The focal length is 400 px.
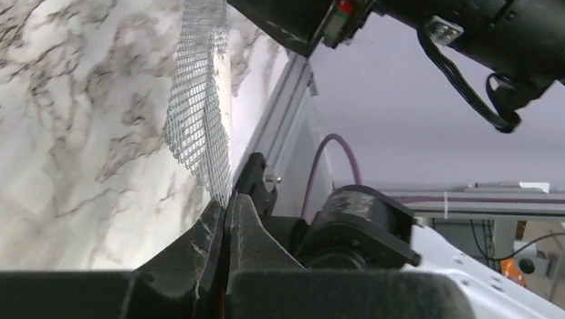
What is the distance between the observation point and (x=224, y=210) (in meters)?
0.122

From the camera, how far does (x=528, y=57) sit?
0.215 metres

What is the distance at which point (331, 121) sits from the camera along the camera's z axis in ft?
2.090

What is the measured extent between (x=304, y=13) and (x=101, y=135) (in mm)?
141

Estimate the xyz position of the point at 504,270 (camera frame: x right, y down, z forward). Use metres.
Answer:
(0.387, 0.194, 0.722)

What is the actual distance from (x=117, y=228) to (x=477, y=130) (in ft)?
1.724

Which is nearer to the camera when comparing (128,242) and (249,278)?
(249,278)

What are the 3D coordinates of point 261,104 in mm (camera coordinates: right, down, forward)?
(-24, -61, 436)

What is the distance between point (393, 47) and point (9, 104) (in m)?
0.463

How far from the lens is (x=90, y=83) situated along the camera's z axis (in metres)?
0.214

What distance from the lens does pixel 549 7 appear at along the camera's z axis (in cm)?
20.1

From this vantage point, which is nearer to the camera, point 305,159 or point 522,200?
point 305,159

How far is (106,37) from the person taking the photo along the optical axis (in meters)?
0.224

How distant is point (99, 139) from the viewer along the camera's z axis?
0.716 ft

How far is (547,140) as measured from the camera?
22.60 inches

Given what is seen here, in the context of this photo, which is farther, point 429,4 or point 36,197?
point 429,4

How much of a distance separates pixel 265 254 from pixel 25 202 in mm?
146

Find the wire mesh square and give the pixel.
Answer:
(200, 94)
